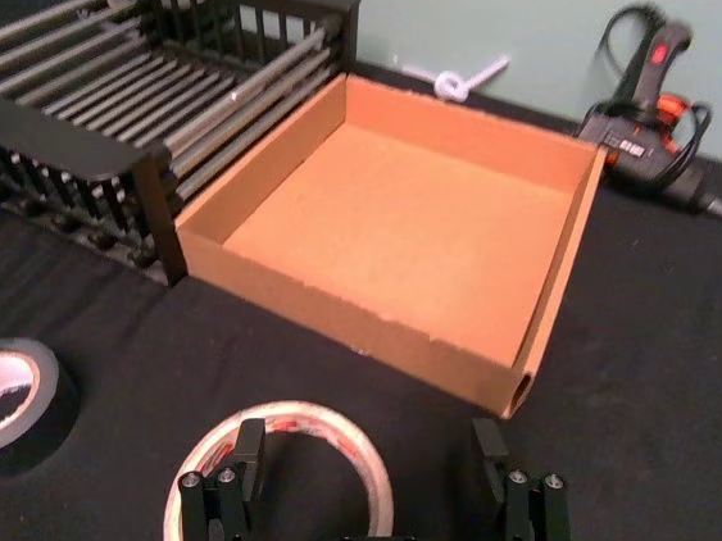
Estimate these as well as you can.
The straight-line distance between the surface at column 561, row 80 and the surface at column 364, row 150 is 7.0 inches.
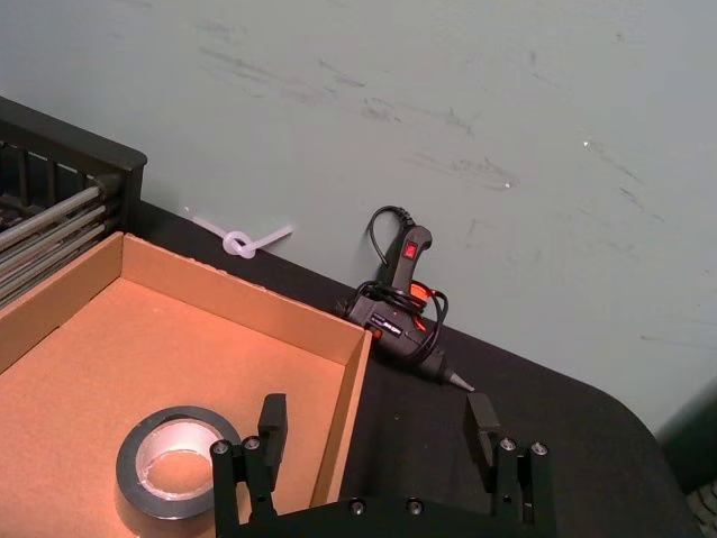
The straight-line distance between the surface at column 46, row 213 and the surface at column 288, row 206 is 7.7 inches.
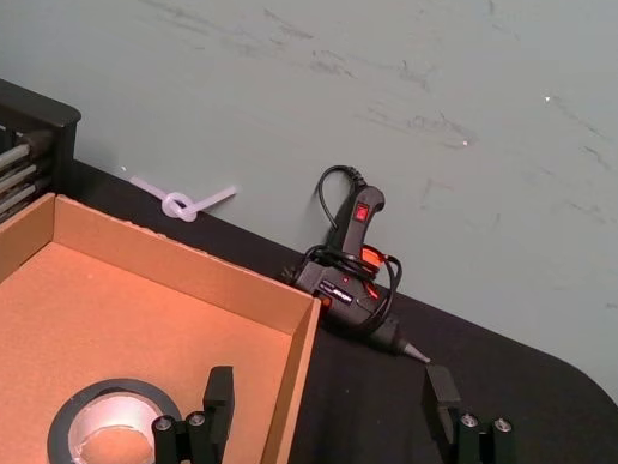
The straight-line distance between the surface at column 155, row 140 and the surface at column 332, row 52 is 6.9 inches.
